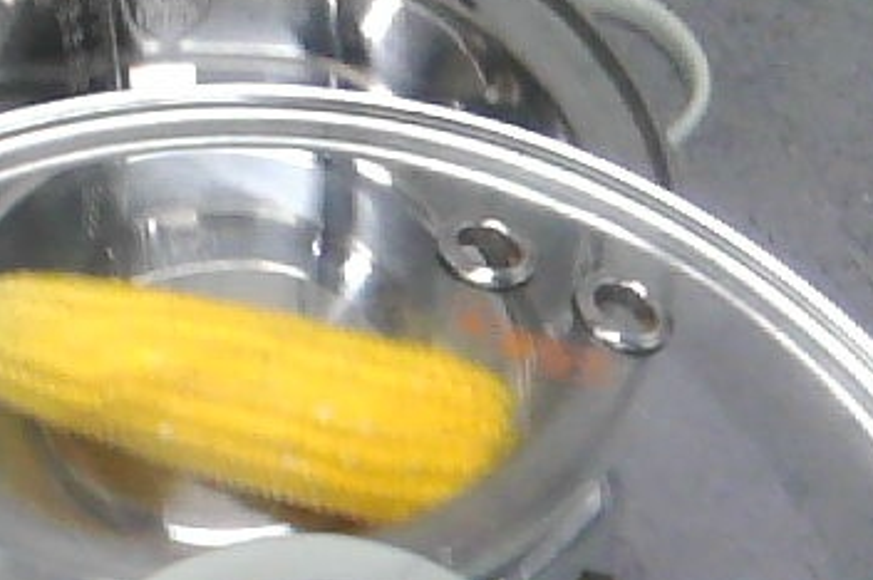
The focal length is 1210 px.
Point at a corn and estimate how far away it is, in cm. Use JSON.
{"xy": [293, 410], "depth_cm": 26.7}
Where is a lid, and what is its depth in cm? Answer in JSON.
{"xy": [817, 558], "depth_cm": 42.6}
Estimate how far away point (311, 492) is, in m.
0.271
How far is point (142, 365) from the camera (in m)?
0.265
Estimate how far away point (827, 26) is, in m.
0.569
